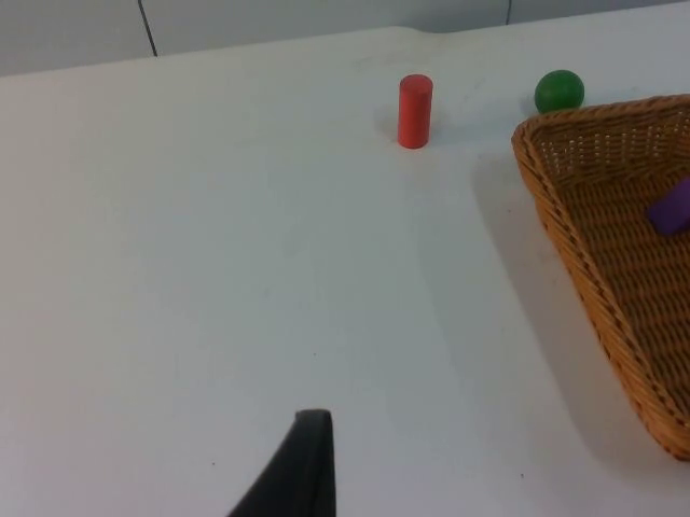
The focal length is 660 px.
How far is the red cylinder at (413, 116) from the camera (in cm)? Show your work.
Real span ≈ 6.7 cm
Edges: (411, 148), (417, 75)
Span in the image = √((417 − 411)² + (148 − 75)²) = 73 px
Distance = focal length × real span / span in the image = 660 × 6.7 / 73 = 60.6 cm
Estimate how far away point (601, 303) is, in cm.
42.8
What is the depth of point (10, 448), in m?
0.443
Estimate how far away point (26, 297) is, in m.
0.529
